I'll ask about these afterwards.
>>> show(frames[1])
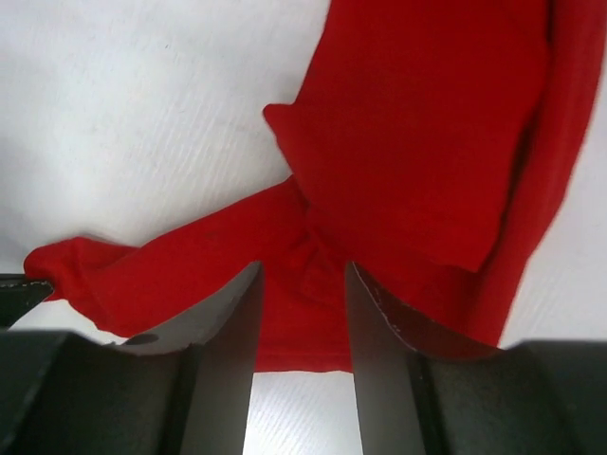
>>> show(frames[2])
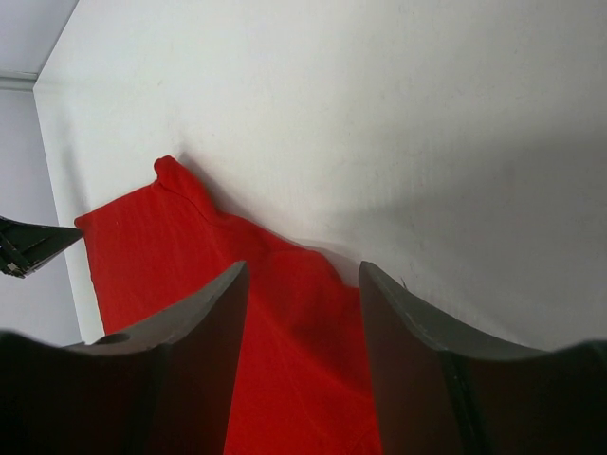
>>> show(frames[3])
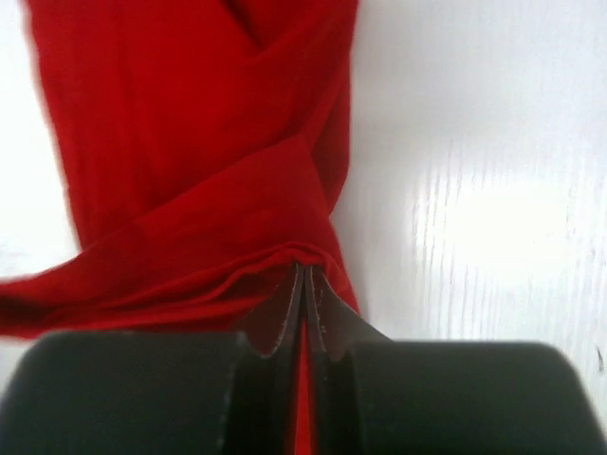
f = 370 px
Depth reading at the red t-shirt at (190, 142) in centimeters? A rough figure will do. 18
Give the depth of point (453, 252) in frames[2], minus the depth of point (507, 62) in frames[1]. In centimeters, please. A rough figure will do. -4
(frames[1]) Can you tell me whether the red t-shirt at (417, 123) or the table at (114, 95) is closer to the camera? red t-shirt
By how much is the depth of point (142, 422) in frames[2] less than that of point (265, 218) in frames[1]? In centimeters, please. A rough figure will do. 18
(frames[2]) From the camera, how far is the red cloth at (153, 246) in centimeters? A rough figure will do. 37
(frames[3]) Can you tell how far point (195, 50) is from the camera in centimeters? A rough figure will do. 17
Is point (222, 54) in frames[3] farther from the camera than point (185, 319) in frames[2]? Yes
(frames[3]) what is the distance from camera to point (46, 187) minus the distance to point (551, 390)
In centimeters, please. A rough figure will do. 20
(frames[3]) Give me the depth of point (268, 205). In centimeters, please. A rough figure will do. 18
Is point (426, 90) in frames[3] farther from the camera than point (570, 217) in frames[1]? No
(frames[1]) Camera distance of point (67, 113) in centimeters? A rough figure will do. 26
